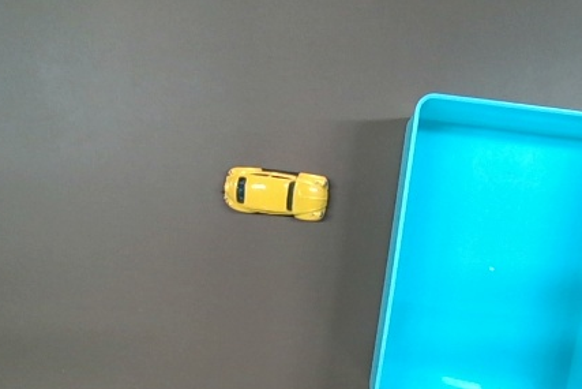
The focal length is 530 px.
Q: Teleop here, how wide is the car at pixel (276, 193) so I can set the jaws?
A: It measures about 4cm.
Q: Compute the real length of the car at pixel (276, 193).
A: I'd put the car at pixel (276, 193) at 11cm.
Q: For this image, determine the depth of the bin at pixel (391, 284).
A: Somewhere near 49cm.
